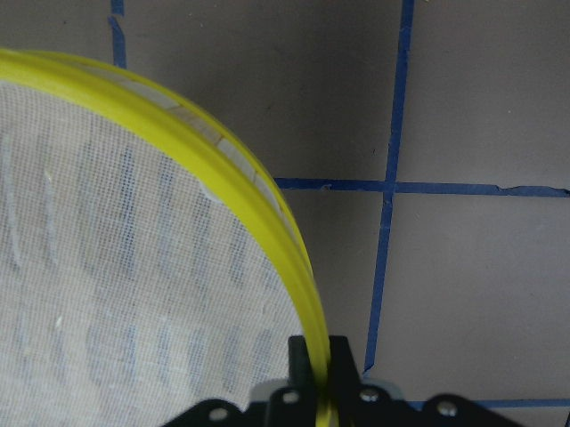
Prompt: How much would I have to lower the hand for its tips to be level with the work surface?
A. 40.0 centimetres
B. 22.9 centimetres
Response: B

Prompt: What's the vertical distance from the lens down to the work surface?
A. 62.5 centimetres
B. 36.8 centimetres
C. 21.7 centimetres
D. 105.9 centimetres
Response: B

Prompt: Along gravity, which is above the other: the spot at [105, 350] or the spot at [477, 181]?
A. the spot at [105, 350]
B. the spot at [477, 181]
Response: A

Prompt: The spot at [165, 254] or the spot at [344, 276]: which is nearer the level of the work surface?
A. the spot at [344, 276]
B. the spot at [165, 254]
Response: A

